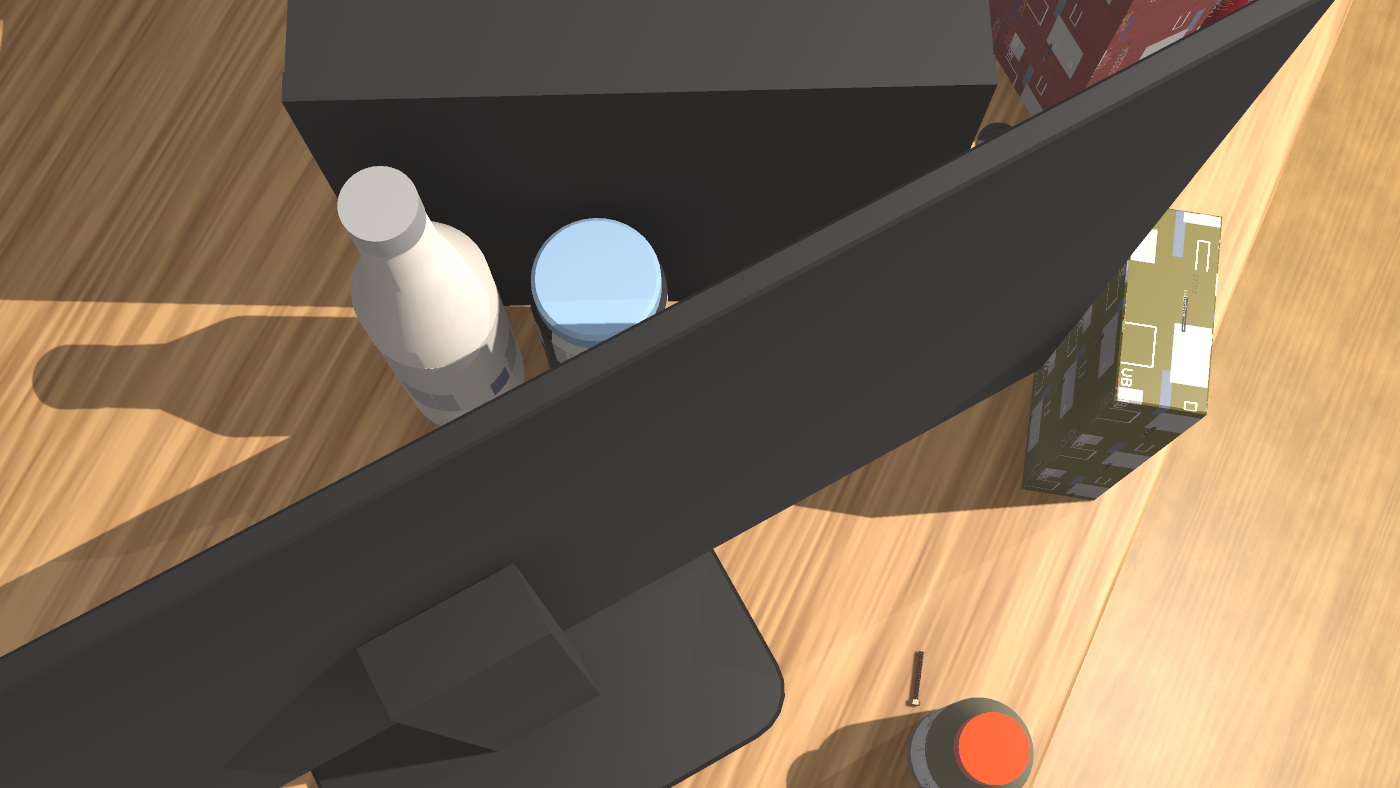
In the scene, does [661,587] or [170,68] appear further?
[170,68]

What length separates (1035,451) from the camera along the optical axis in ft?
2.46

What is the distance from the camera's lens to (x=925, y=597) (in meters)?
0.76

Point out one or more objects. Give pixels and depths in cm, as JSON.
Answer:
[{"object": "box", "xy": [1129, 365], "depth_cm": 60.6}, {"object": "bolt", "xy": [917, 680], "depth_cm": 74.4}]

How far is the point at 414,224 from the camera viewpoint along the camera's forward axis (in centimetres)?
56.5

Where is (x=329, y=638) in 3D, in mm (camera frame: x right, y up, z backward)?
(-109, -72, -447)

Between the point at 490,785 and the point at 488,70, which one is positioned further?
the point at 490,785

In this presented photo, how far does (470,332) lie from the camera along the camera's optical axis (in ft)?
2.13

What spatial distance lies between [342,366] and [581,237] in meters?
0.19

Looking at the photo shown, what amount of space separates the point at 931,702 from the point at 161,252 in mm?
460

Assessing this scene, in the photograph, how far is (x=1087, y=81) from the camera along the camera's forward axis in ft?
2.44

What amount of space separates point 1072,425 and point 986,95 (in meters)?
0.17

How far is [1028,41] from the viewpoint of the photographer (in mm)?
787

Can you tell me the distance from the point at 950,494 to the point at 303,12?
0.39 metres

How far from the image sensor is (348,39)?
56.9cm

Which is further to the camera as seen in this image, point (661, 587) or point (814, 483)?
point (661, 587)

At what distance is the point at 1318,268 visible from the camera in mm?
1770

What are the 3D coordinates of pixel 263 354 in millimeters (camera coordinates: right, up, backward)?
(-226, 20, -788)
